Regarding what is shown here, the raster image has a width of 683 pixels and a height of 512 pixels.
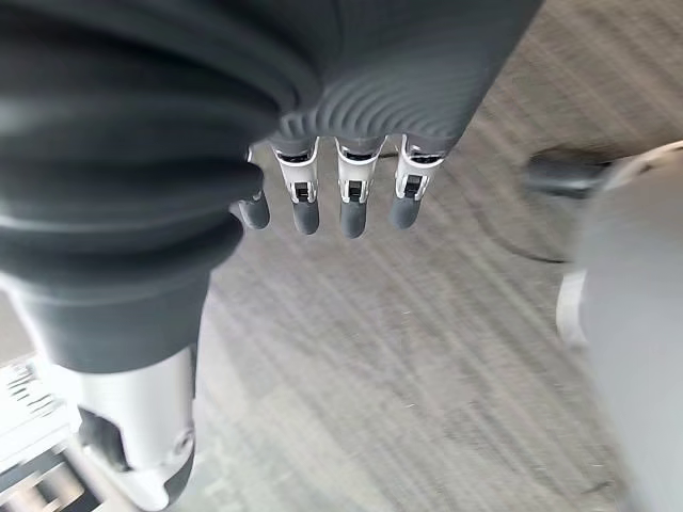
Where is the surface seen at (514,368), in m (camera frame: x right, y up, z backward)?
(0.373, -0.188, -0.662)

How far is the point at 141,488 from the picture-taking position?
71 mm

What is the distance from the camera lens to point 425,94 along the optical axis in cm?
8.2

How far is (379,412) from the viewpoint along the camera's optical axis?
894 mm

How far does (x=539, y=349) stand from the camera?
0.627 m

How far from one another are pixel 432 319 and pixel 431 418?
0.873 ft

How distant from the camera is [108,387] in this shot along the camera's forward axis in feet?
0.203

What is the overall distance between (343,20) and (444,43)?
0.023 meters

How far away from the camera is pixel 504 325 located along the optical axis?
646mm

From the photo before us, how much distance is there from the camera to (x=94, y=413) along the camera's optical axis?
6.3 centimetres

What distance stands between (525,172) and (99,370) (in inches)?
25.02

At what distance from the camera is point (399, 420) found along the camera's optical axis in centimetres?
86.4

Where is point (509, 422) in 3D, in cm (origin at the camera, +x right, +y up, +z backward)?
(38.5, -31.3, -70.2)

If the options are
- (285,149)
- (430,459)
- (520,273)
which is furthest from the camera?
(430,459)

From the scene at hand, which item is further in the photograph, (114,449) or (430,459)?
(430,459)

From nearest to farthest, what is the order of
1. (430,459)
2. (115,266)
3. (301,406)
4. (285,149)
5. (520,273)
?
1. (115,266)
2. (285,149)
3. (520,273)
4. (430,459)
5. (301,406)

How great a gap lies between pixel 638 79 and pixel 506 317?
40.5cm

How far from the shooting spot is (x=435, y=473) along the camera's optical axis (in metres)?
0.860

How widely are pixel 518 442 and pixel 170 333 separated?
0.849 m

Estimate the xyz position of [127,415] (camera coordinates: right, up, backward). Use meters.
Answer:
(-0.038, -0.028, -0.065)

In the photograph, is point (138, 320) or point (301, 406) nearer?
point (138, 320)

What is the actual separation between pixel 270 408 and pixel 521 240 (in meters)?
0.986

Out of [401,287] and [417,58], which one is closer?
[417,58]
